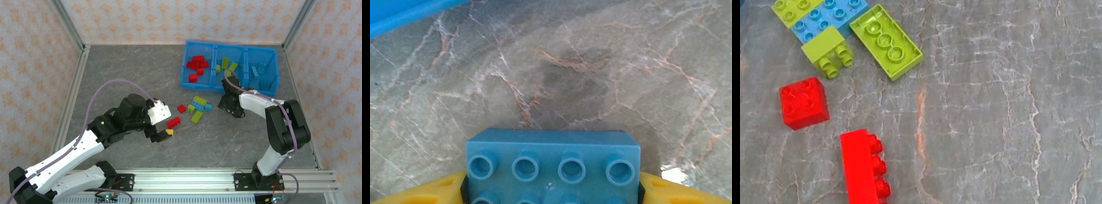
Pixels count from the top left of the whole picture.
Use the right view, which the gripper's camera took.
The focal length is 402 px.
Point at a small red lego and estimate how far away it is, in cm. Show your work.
Position in the image: (803, 102)
Opposite edges: (780, 110), (825, 96)
Span in pixels = sqrt((825 - 780)**2 + (110 - 96)**2) = 47 px
True span ~ 3.5 cm
Distance = focal length * true span / span in pixels = 402 * 3.5 / 47 = 29.9 cm
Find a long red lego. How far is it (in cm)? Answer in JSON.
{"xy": [865, 178], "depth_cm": 26.5}
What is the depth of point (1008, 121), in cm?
29.5
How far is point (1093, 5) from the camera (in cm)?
32.0
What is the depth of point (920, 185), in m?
0.288
